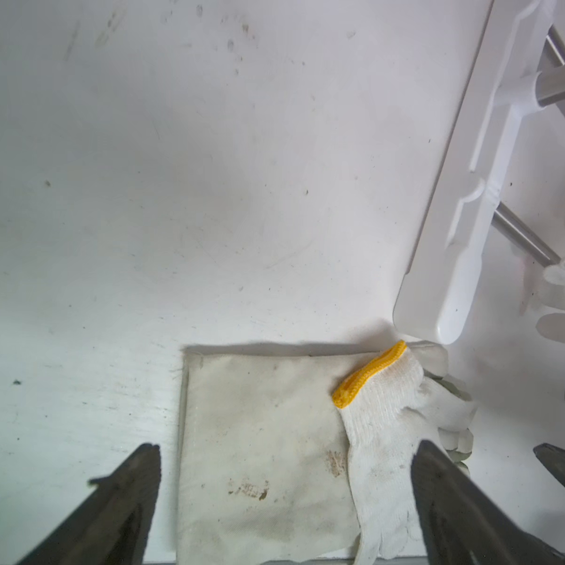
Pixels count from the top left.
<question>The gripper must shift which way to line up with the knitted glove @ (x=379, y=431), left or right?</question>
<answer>I'm going with right.</answer>
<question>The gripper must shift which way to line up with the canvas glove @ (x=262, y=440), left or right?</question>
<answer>I'm going with left.</answer>
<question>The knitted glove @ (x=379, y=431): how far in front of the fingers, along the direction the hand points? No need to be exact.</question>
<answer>11 centimetres forward.</answer>
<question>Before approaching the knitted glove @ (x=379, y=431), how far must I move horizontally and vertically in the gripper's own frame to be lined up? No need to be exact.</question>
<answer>It's 7 centimetres right and 12 centimetres down.</answer>
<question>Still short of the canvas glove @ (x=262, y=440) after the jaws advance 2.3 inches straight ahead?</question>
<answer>yes</answer>
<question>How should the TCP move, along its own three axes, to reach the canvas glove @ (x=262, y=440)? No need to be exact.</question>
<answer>The gripper should go 2 centimetres left, 9 centimetres down and 8 centimetres forward.</answer>
